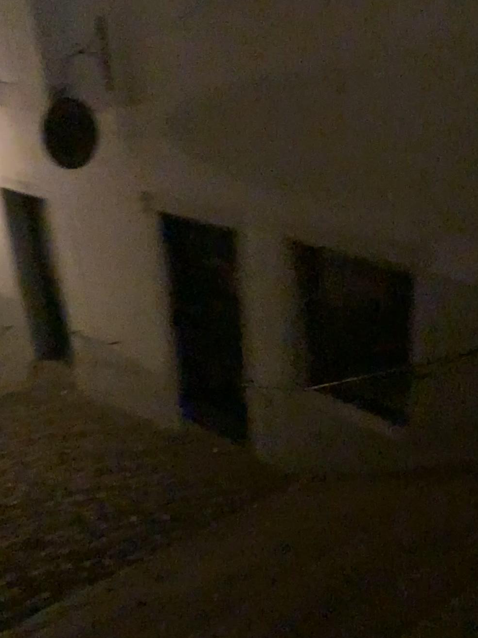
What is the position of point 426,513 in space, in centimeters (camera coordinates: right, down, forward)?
(103, 107, 426)

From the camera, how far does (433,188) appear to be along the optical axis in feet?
15.1

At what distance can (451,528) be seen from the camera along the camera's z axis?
3839mm

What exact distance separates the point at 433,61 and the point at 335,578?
2.81 meters

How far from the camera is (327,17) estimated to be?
16.1 ft

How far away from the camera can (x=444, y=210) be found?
4.60 m

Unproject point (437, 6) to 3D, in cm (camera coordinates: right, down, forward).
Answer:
(106, -167, 424)

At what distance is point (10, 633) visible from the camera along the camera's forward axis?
464 centimetres

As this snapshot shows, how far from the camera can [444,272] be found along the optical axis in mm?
4736

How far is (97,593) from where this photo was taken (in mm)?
4883

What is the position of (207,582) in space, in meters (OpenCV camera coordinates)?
(-0.18, 1.48, 4.31)

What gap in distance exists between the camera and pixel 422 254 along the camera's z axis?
487 cm

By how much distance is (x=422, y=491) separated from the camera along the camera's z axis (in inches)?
187
